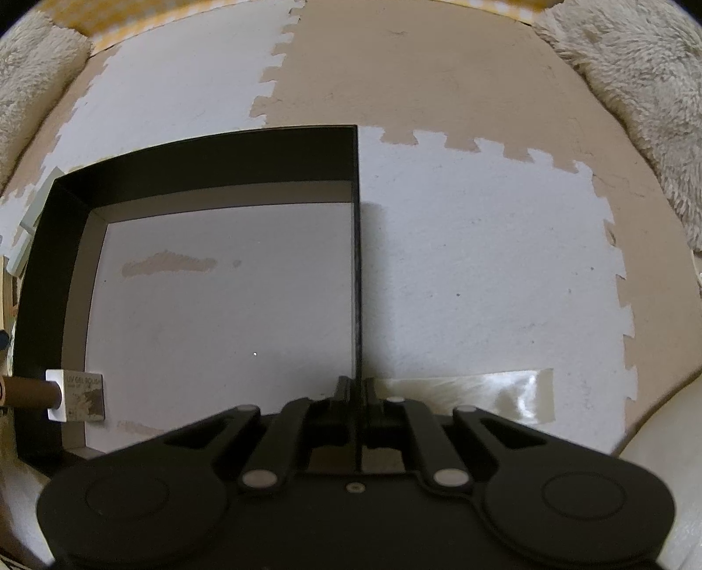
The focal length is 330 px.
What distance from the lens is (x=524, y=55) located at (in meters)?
0.25

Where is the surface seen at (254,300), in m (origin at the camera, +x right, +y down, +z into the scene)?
(-0.059, -0.002, 0.179)

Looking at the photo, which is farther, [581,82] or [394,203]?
[581,82]

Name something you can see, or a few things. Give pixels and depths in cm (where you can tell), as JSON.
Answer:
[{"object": "black box", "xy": [355, 263]}, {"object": "mat", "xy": [483, 263], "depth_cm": 18.9}]

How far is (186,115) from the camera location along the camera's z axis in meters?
0.22

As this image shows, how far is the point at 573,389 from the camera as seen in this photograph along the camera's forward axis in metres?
0.17

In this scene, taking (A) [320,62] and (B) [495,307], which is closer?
(B) [495,307]

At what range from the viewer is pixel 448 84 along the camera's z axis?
22.9 cm

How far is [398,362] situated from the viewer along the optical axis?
0.17 metres

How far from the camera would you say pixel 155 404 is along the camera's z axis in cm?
16.2

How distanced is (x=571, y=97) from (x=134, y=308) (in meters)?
0.43

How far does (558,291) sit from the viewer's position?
0.613 ft

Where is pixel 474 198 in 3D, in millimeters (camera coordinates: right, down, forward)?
(77, -70, 200)

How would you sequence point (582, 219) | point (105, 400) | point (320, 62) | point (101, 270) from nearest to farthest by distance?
point (105, 400), point (101, 270), point (582, 219), point (320, 62)

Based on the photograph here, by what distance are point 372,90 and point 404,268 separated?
15.8 centimetres

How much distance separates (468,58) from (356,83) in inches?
5.03

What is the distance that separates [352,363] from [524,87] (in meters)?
0.30

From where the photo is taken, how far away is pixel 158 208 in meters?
0.18
